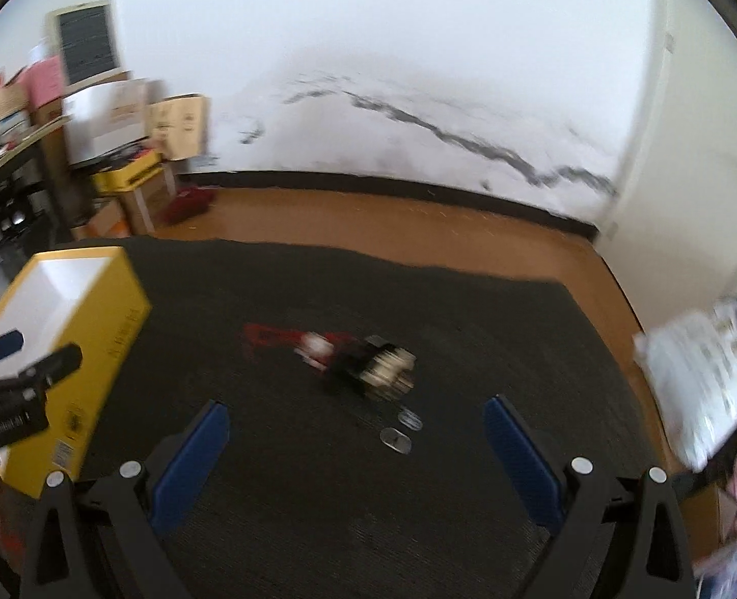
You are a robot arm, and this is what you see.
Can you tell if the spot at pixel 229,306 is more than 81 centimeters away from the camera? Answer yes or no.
no
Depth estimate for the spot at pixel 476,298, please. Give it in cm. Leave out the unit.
41.9
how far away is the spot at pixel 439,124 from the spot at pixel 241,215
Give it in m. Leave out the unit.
1.038
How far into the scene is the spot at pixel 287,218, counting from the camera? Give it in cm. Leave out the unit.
137.2
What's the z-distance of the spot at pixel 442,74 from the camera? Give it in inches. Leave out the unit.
43.4
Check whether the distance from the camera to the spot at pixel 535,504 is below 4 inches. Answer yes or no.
yes
